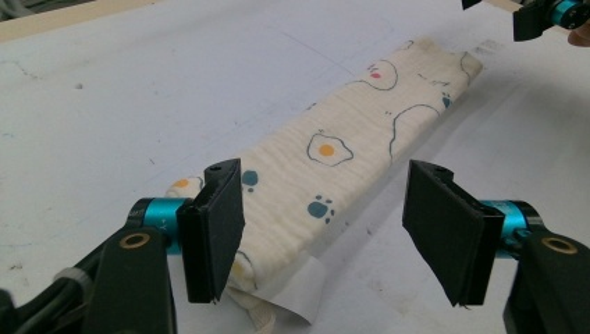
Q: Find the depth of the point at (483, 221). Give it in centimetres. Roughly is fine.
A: 7 centimetres.
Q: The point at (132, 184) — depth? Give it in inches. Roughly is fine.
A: 7 inches.
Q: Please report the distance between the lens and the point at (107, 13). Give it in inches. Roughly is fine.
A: 12 inches.
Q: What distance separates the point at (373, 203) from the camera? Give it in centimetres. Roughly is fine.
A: 20 centimetres.
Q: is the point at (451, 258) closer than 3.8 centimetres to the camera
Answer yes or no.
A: No.
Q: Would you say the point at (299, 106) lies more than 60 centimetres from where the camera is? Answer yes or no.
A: No.
